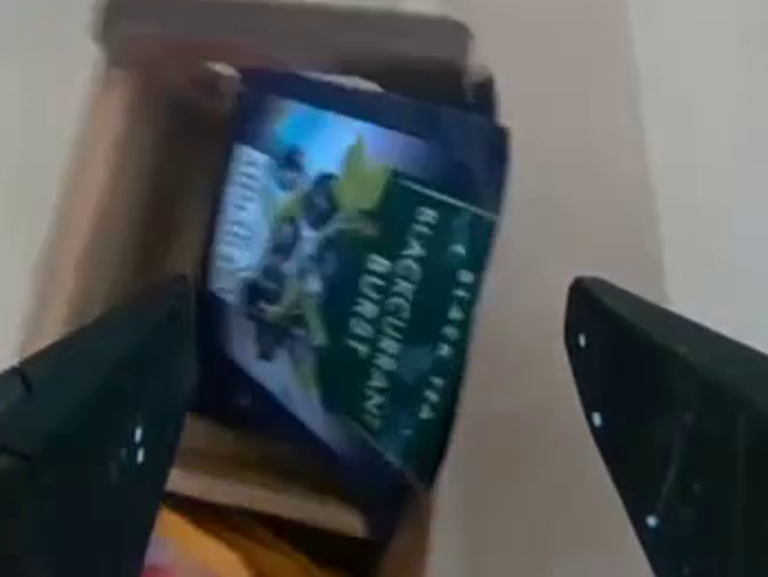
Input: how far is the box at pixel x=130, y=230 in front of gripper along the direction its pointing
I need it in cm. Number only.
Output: 4.0
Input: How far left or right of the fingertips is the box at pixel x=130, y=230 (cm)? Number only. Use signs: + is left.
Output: 4.6
